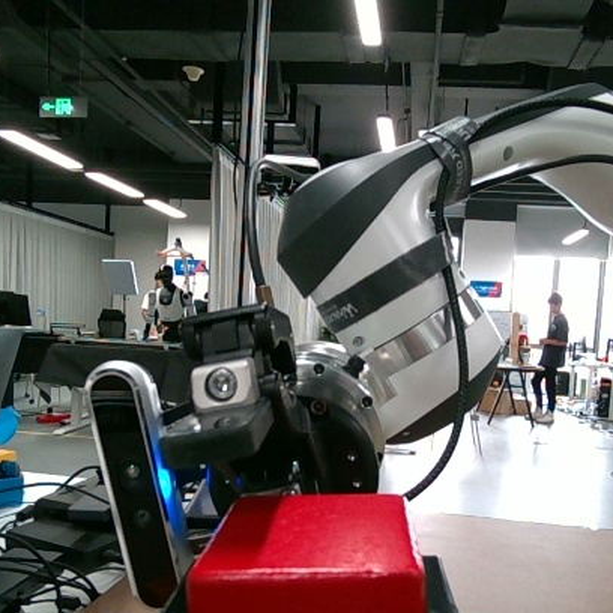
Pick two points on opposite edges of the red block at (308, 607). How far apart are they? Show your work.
Real size ≈ 4.9 cm
Edge pixels: (190, 607), (425, 607)
Size in pixels = 425 - 190 = 235 px
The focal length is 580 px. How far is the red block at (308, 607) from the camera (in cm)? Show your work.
Distance from the camera = focal length · real size / size in pixels = 580 · 4.9 / 235 = 12.1 cm
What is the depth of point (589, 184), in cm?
42.2
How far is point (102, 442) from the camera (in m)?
0.194
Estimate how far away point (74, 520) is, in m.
1.040
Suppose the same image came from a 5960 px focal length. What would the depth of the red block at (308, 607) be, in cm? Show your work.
Distance from the camera = focal length · real size / size in pixels = 5960 · 4.9 / 235 = 124.3 cm
